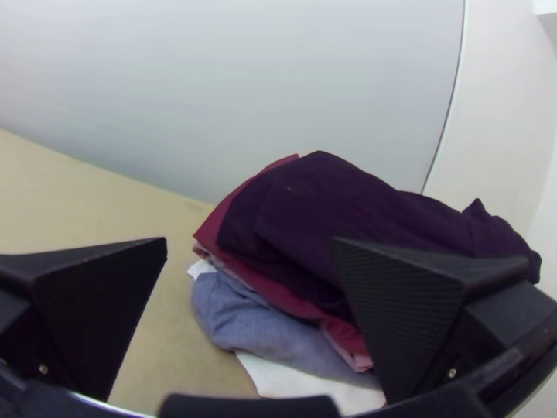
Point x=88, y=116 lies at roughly 492 millimeters from the camera.
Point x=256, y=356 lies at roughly 212 millimeters from the camera.
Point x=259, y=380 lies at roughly 195 millimeters from the camera.
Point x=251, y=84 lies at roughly 540 millimeters from the camera.
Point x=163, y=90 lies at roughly 509 millimeters from the camera.
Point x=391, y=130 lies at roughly 637 millimeters from the camera.
